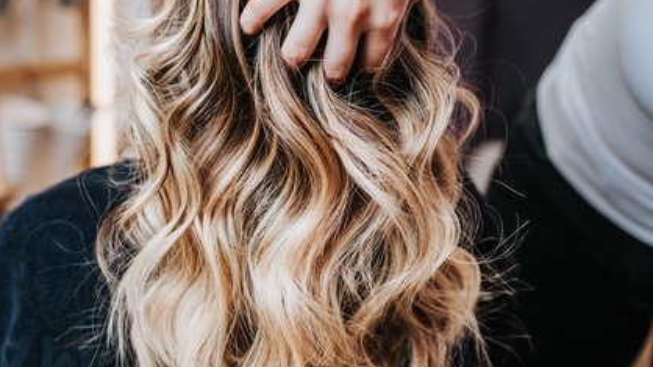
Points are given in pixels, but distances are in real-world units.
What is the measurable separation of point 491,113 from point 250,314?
7.10 ft

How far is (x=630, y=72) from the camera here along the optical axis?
94 cm

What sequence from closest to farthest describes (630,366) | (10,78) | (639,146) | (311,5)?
(311,5)
(639,146)
(630,366)
(10,78)

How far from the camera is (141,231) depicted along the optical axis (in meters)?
0.73

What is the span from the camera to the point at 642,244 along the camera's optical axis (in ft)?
3.37

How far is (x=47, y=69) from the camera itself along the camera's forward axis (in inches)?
72.2

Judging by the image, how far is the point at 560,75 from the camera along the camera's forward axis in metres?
1.12

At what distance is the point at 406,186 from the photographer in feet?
2.39

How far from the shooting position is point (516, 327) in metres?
0.99

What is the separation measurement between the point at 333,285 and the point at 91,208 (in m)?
0.21

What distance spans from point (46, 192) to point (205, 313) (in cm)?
17

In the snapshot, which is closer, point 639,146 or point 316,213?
point 316,213

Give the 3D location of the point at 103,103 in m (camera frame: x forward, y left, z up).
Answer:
(1.77, 0.44, 0.16)

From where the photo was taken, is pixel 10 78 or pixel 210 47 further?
pixel 10 78

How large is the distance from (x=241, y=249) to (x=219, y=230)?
0.08 ft

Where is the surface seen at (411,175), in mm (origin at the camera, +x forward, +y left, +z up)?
(749, -69, 6)

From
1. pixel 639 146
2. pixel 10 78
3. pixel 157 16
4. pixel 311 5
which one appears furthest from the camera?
pixel 10 78

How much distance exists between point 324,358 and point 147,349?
0.47ft

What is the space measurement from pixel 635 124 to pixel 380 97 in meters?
0.37

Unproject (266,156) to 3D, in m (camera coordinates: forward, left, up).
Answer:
(0.72, 0.05, 0.02)

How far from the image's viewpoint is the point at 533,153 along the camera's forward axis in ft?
3.71

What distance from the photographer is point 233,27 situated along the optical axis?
0.70m

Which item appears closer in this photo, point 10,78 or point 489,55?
point 10,78
